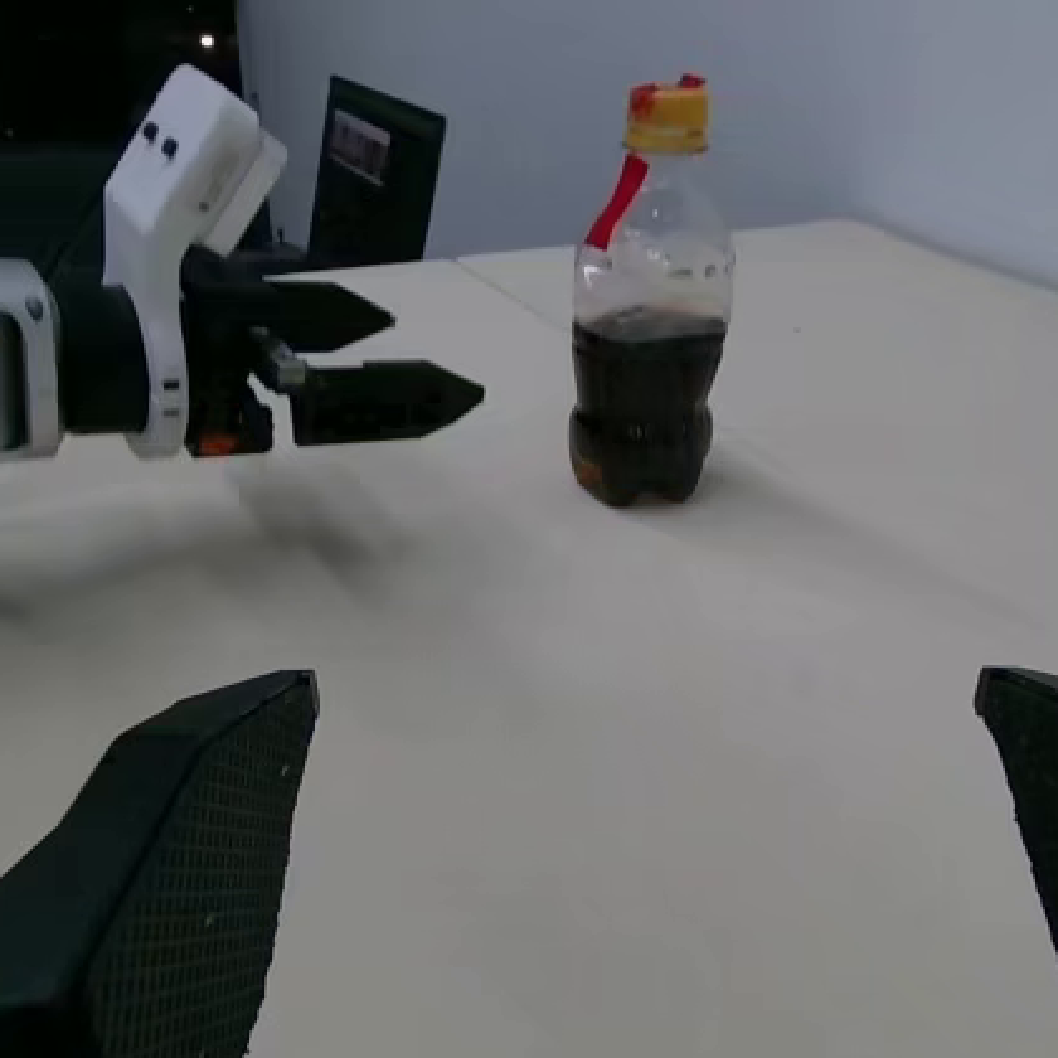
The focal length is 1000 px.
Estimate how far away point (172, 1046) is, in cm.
6.6
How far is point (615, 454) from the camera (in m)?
0.41
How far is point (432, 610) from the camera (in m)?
0.35
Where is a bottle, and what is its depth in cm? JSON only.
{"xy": [653, 301], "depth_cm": 37.5}
